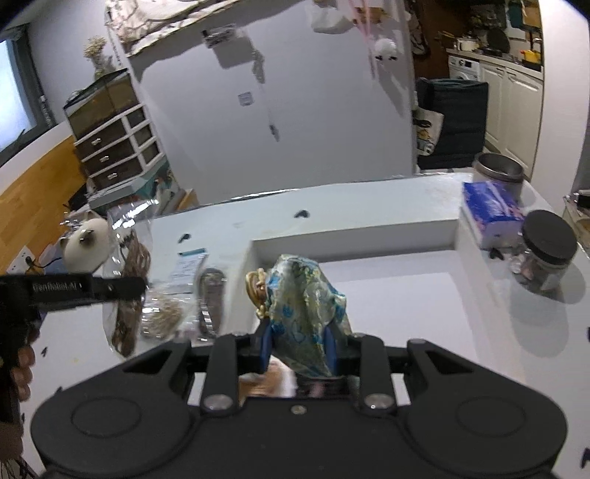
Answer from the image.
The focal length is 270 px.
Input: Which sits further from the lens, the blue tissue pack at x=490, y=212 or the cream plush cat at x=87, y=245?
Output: The cream plush cat, it's more distant.
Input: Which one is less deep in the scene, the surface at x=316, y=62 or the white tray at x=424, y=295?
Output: Should be the white tray at x=424, y=295.
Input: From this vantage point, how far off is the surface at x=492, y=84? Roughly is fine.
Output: The depth is 150 centimeters.
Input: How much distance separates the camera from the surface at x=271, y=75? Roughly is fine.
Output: Maybe 90 centimeters.
